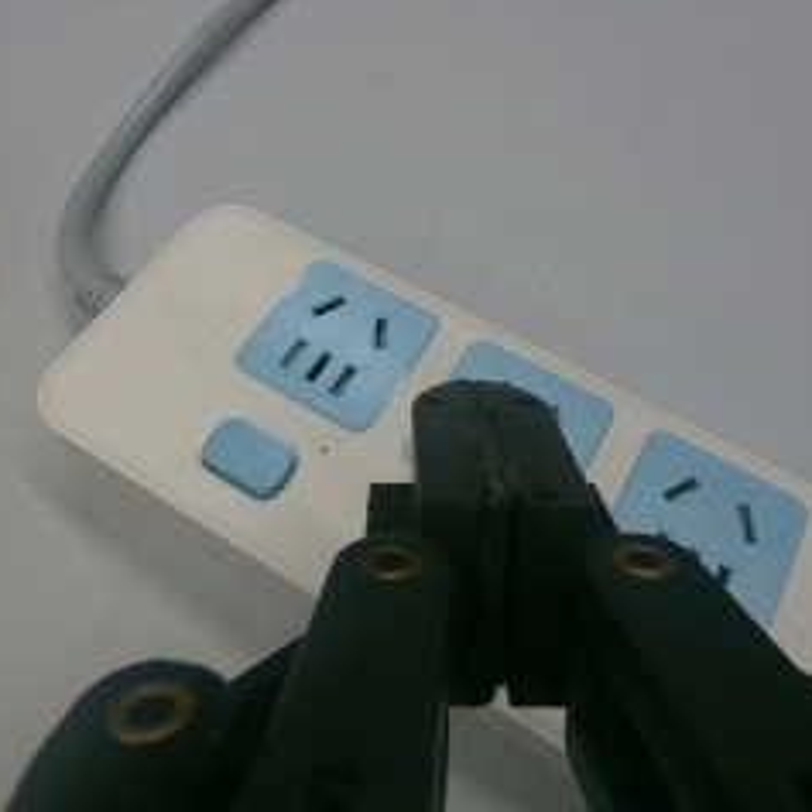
If one sentence says the power strip is not left of centre and another says the power strip is not right of centre, which sentence is correct, the first or the second? Answer: the second
If arms enter from the left and right edges of the photo and the nearer arm always does the grasp, should the left arm take the blue button @ (244, 453)? Answer: yes
If a marble started at the power strip and rolled straight toward the left edge of the photo, would it cross the photo's centre line? Answer: no
